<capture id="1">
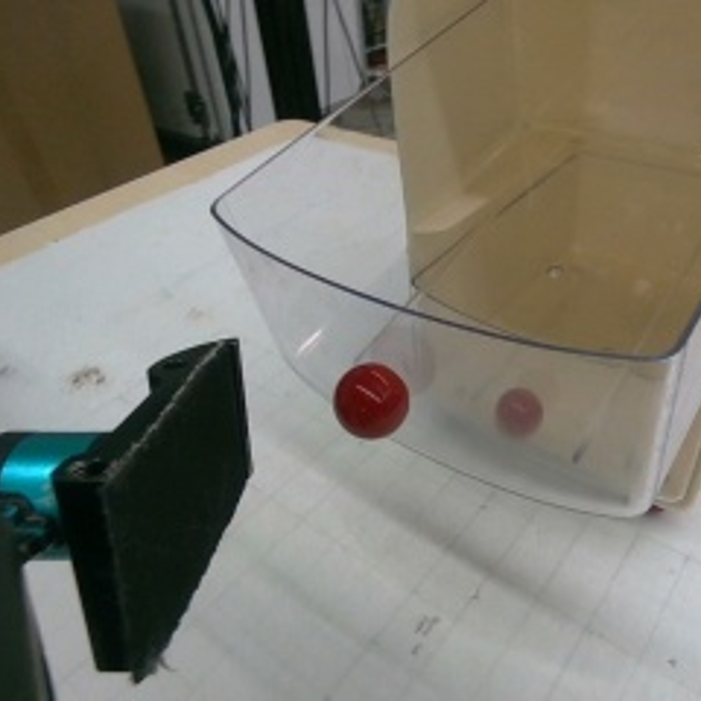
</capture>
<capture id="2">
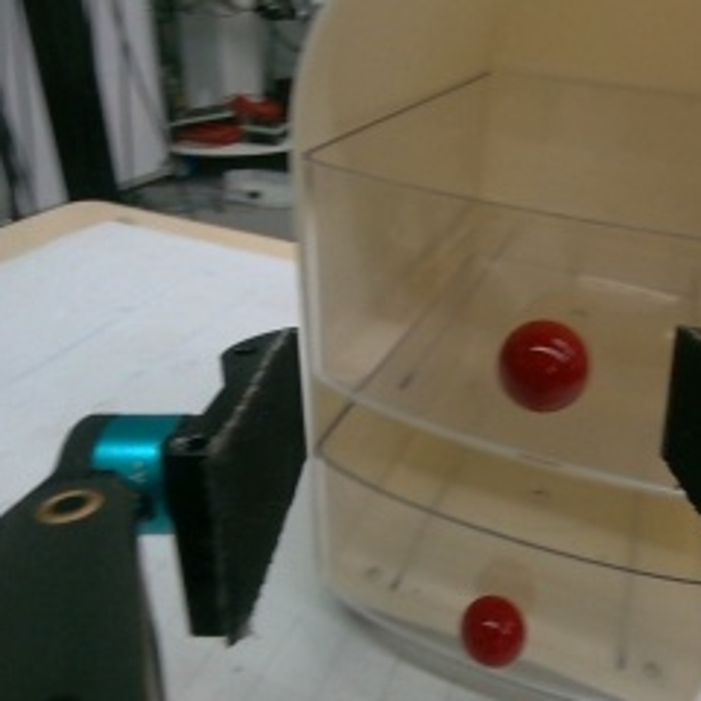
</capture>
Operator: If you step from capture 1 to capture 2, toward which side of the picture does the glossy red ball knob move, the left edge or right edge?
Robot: Right edge.
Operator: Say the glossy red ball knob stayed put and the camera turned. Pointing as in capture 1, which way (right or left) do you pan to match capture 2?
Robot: Left.
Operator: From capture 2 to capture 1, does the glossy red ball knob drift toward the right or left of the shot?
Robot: Left.
